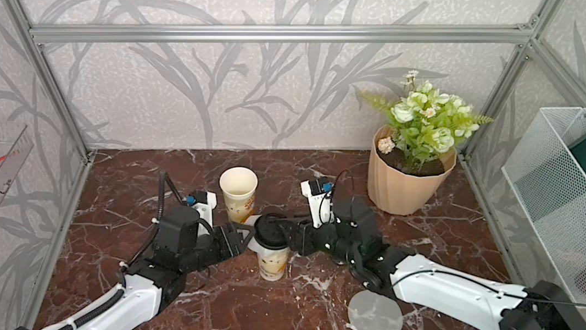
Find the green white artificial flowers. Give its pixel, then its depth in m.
(428, 122), 0.857 m
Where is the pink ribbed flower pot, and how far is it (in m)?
(396, 185), 0.972 m
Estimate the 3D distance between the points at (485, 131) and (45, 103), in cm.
122.3
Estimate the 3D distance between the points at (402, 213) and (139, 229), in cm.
69.5
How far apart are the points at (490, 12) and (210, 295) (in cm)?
93.0
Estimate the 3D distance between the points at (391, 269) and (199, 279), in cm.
49.1
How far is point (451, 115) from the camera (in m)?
0.88
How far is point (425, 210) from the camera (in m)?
1.09
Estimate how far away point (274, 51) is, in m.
1.03
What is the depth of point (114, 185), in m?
1.16
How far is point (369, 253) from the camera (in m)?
0.67
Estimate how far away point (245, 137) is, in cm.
123.8
